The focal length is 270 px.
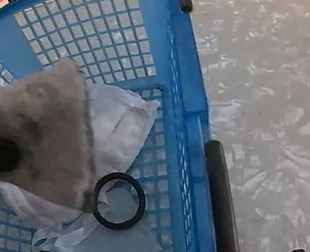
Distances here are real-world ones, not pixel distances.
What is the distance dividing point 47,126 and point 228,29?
0.901 feet

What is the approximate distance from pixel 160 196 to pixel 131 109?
0.09m

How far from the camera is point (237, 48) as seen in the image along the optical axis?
296 mm

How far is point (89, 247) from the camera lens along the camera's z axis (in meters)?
0.18

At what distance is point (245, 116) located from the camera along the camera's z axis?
9.57 inches

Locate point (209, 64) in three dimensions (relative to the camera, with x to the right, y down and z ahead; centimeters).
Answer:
(5.9, -7.0, 28.5)

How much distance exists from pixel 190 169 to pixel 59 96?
0.07 meters

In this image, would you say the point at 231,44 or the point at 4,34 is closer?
the point at 4,34

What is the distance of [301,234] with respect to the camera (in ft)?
0.58

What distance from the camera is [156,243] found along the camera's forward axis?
19.5cm

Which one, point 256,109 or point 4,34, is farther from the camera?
point 256,109

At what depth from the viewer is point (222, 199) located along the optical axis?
86 mm

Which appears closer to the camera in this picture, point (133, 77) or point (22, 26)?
point (22, 26)

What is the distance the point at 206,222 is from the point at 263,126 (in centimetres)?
17.8

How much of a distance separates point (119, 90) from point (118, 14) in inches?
3.07

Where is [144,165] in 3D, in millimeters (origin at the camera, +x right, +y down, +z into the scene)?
(-10, 35, 234)

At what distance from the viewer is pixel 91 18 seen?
0.700 feet

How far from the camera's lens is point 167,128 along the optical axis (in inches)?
9.85

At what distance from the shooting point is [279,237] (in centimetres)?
17.8

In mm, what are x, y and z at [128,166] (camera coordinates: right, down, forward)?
(-23, 34, 226)

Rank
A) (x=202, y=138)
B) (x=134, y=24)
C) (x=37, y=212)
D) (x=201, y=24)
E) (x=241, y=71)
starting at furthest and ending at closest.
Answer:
(x=201, y=24)
(x=241, y=71)
(x=134, y=24)
(x=37, y=212)
(x=202, y=138)

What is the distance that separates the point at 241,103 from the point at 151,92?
0.09 m

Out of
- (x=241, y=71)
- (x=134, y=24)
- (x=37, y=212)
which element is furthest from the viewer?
(x=241, y=71)
